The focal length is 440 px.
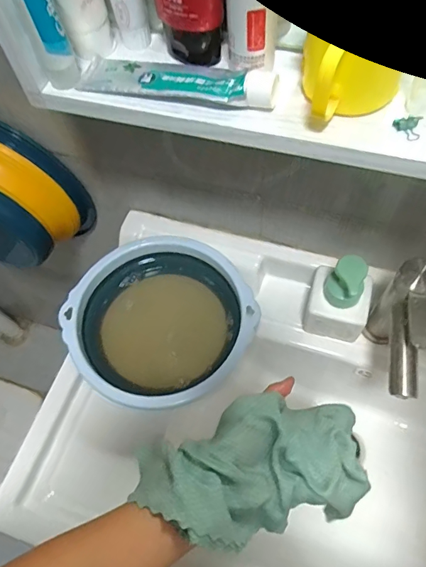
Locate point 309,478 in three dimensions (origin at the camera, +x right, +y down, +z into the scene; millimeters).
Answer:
(88, 177, 397)

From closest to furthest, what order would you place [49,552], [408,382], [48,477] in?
[49,552] < [408,382] < [48,477]

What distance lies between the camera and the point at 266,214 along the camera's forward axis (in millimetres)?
612

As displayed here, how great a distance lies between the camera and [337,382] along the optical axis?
70.7 cm

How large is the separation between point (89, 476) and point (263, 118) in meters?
0.503

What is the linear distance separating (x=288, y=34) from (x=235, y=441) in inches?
14.27

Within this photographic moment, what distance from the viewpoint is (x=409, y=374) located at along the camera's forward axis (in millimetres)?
476

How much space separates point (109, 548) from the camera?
0.336 metres

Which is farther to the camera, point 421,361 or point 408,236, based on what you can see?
point 421,361

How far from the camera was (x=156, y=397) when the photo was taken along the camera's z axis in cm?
51.8

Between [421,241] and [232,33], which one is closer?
[232,33]

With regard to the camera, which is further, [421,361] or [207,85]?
[421,361]

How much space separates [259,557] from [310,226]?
0.518m

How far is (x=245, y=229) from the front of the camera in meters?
0.644

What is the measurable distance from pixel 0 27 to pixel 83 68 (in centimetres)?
7.2

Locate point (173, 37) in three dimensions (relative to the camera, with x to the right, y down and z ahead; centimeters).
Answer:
(-3.4, -20.9, 37.2)

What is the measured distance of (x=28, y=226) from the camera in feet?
2.253

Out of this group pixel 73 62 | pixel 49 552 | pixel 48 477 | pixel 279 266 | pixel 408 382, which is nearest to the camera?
pixel 49 552

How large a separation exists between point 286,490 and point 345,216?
0.369 meters

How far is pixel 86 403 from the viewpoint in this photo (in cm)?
60.8

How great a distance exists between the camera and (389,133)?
32.3 centimetres

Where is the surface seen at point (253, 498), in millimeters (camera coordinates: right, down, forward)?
(34, 183, 371)

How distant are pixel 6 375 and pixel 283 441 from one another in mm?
1407
